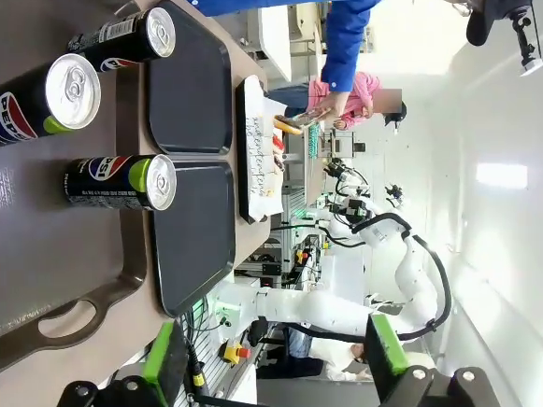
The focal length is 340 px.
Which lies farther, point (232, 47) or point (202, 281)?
point (232, 47)

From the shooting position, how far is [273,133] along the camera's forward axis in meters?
1.014

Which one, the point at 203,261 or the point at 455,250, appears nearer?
the point at 203,261

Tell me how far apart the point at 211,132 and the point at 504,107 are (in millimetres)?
3263

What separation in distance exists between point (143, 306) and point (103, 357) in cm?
10.8

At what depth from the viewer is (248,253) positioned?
937 mm

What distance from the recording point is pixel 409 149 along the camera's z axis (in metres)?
4.380

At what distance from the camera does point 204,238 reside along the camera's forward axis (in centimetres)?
65.9

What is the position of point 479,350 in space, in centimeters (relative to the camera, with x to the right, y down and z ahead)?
(205.7, 141.7, 266.0)

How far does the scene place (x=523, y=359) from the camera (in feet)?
6.426

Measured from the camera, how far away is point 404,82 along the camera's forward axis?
4241 mm

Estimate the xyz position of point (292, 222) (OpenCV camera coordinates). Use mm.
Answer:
(160, 148, 2625)

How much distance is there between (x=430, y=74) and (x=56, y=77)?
4.838m

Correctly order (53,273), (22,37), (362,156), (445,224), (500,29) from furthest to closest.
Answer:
(362,156) > (445,224) > (500,29) > (53,273) > (22,37)

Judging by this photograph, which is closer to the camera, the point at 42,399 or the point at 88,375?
the point at 42,399

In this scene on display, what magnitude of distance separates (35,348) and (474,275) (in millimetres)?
3757

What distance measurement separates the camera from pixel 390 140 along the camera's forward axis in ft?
14.556

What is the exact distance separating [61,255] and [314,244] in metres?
2.714

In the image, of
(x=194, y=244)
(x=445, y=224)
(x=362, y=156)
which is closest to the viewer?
(x=194, y=244)

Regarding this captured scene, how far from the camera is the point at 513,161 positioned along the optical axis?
2571mm

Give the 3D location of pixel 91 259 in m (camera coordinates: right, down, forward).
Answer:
(-0.209, 0.064, 0.351)

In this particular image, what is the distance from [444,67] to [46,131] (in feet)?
16.003

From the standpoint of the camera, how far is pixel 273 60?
1351mm
